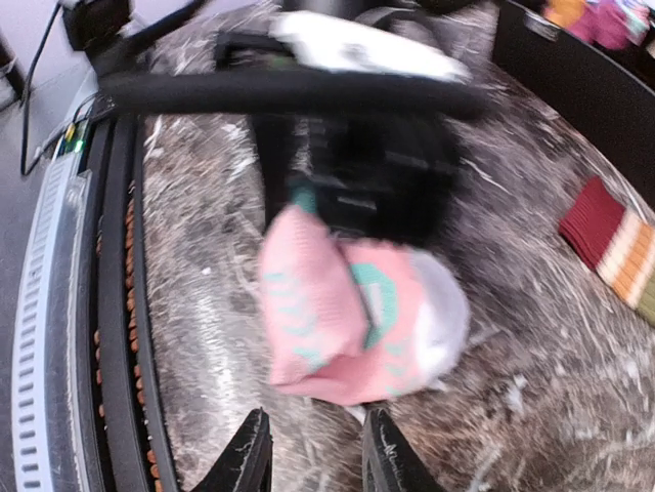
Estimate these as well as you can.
Swinging the camera to the left, is the sock seen at [606, 233] lost from view later or earlier than the middle of the current shot? -> Earlier.
Someone directly behind the camera, looking where it looks, wants to face the black divided box seen at [608, 105]. Should they turn left or right? -> Right.
